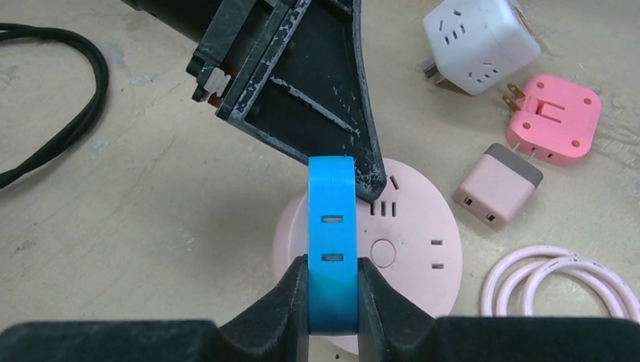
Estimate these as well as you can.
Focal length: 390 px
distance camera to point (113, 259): 0.279 meters.
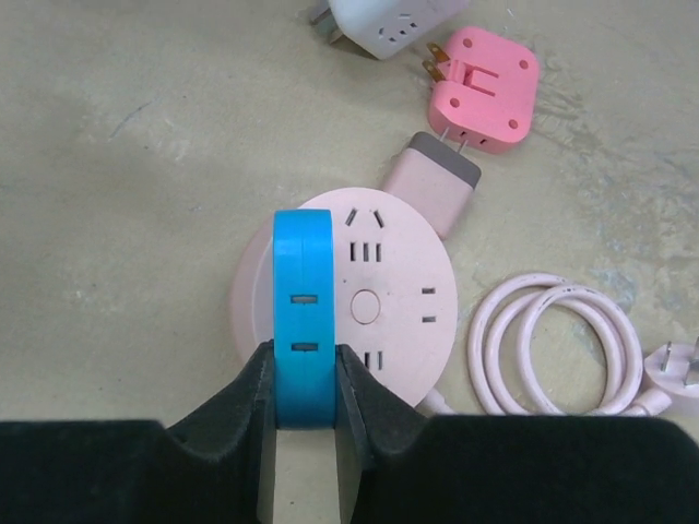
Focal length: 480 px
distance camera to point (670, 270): 0.299 meters.
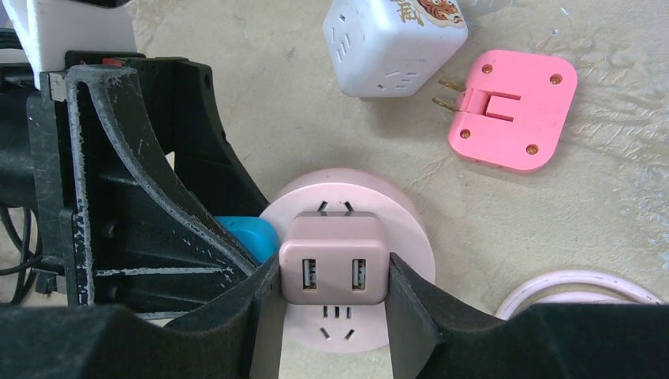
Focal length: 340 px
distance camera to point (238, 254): 0.145 meters.
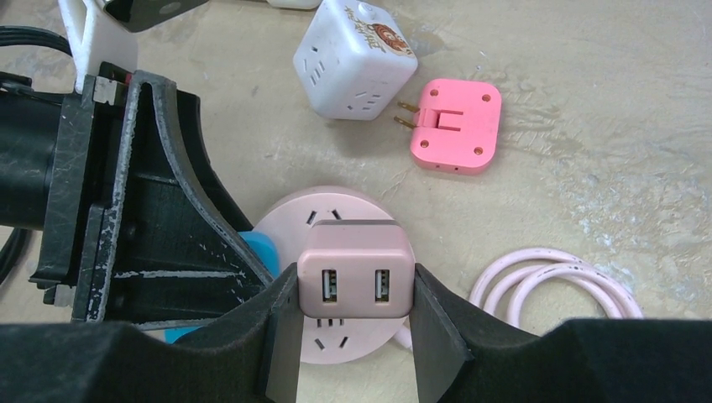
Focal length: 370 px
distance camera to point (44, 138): 0.138 meters.
